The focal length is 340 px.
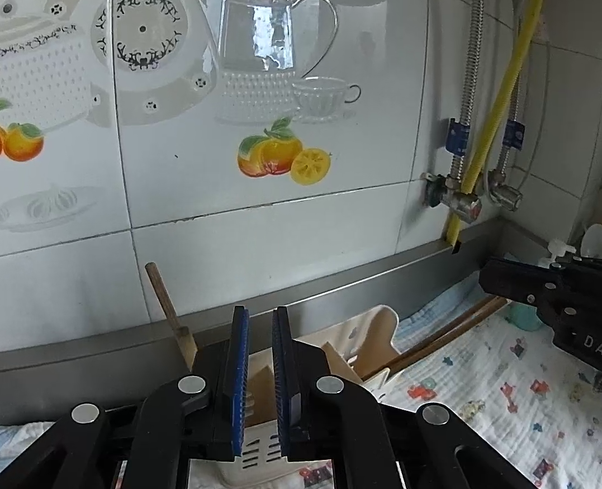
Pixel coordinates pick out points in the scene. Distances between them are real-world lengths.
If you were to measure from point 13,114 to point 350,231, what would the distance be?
36.5 centimetres

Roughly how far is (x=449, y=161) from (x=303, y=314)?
0.292m

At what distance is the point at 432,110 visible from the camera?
0.388m

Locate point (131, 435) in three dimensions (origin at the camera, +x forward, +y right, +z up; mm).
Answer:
(65, -38, -46)

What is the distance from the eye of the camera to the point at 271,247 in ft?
1.170

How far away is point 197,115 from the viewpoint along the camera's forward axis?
0.253 metres

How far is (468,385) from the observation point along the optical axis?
0.406 m

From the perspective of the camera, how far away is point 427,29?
1.069ft

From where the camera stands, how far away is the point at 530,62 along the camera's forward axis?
0.469 metres

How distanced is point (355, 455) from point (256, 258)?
302mm

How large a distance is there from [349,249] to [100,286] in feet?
0.935

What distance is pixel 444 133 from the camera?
418 mm

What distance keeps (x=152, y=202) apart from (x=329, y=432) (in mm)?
248

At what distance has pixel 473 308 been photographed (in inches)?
10.35

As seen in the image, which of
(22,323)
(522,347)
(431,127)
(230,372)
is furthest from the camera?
(522,347)

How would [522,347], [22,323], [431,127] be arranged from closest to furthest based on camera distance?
1. [22,323]
2. [431,127]
3. [522,347]

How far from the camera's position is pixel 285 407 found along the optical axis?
78 millimetres

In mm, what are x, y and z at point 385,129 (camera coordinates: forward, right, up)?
(362, 96, 126)

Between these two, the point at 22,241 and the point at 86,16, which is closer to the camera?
the point at 86,16

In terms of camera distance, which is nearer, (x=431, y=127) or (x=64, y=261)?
(x=64, y=261)

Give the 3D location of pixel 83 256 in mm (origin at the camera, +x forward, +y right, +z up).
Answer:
(253, -186, -12)

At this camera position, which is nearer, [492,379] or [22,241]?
[22,241]

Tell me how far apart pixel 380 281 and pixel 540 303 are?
0.945 feet
